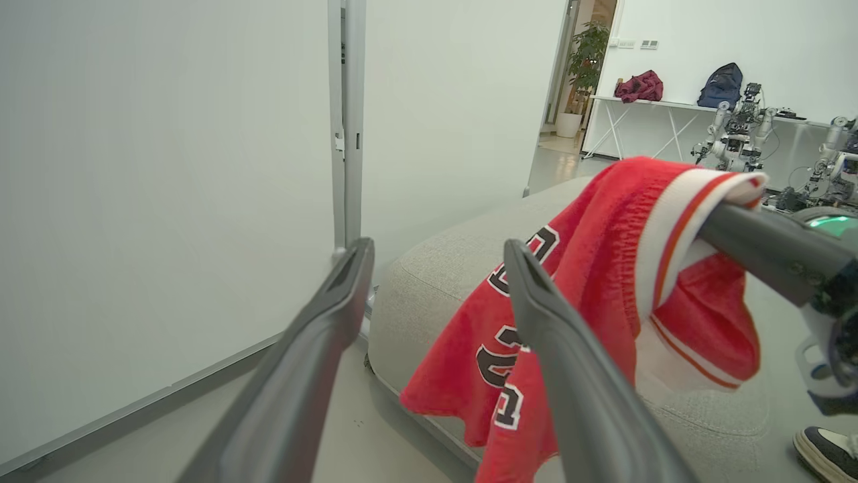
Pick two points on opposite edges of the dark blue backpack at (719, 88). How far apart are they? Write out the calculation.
Real span ≈ 37.2 cm
Edge pixels: (717, 107), (723, 65)
Span in the image = √((723 - 717)² + (107 - 65)²) = 42 px
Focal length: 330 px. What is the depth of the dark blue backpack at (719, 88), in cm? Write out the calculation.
Depth = focal length × real span / span in the image = 330 × 37.2 / 42 = 292.3 cm
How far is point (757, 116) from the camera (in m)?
2.29
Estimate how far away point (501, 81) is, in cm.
108.0
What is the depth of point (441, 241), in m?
0.60
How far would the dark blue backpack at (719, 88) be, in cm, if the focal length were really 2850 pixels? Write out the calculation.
Depth = focal length × real span / span in the image = 2850 × 37.2 / 42 = 2524.3 cm
